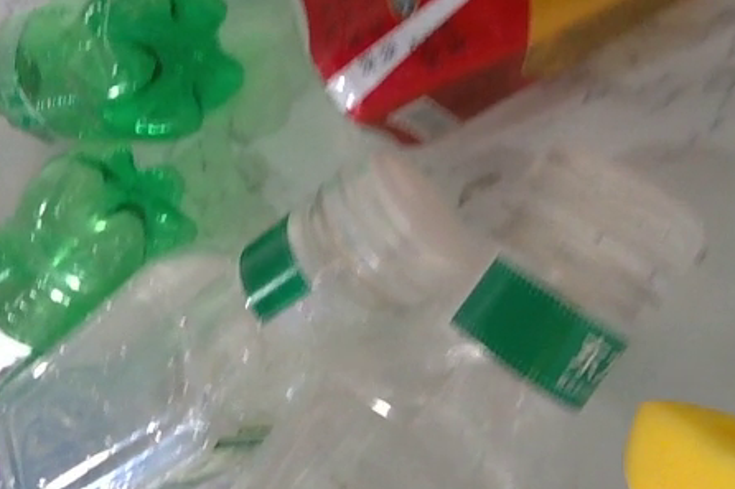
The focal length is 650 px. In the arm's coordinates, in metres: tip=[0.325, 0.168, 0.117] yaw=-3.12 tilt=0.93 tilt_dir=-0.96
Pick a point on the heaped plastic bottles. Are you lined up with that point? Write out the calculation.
Heaped plastic bottles: at (323, 326)
Going straight down, the gripper lands at: (530, 410)
Offset right in the image ≈ -0.039 m
Offset up in the image ≈ 0.021 m
Image right, in the arm's axes = (cos(yaw), sin(yaw)) = (cos(-3.12), sin(-3.12)) = (-1.000, -0.022)
Image up, in the arm's axes = (-sin(yaw), cos(yaw)) = (0.022, -1.000)
Move = offset right × image right + offset up × image up = -0.039 × (-1.000, -0.022) + 0.021 × (0.022, -1.000) = (0.039, -0.020) m
Target = tip + move = (0.325, 0.168) + (0.039, -0.020) = (0.364, 0.148) m
Length of the move = √(0.039² + (-0.020)²) = 0.044 m
Lined up (within 0.02 m)? 0.044 ≥ 0.02, so no
